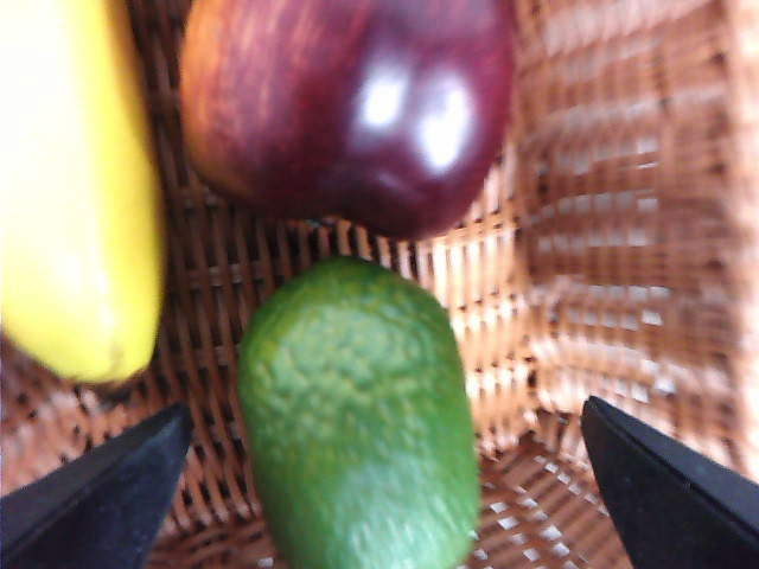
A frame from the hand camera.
**Rejecting the object shown higher in the frame, which of the dark purple fruit @ column 355, row 107 or the avocado @ column 355, row 415 would be chosen?**
the avocado

**In a Cartesian frame with y pointing up over the image, would subtracting the y of the dark purple fruit @ column 355, row 107 from the y of the avocado @ column 355, row 415 give a positive or negative number?**
negative

**If the avocado @ column 355, row 415 were nudged slightly to the left in the image, would the gap between it and the banana @ column 71, row 189 in the photo shrink?**
yes

**Sweeping your gaze from the left side of the picture, which of the banana @ column 71, row 189 or the dark purple fruit @ column 355, row 107 would you notice later?**
the dark purple fruit

